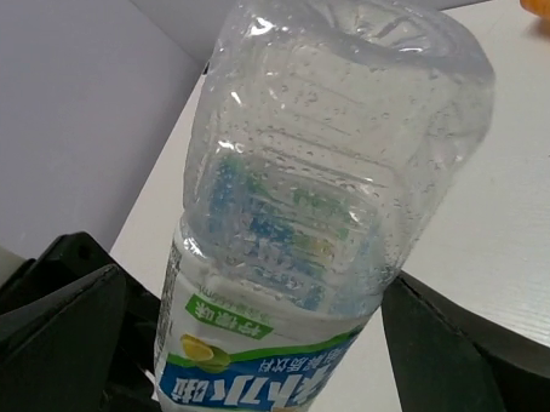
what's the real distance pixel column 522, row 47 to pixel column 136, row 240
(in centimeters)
61.3
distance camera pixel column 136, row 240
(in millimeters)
791
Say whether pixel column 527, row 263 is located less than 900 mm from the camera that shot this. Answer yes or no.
Yes
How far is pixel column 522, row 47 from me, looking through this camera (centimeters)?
50.3
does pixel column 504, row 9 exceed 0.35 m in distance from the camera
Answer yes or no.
Yes
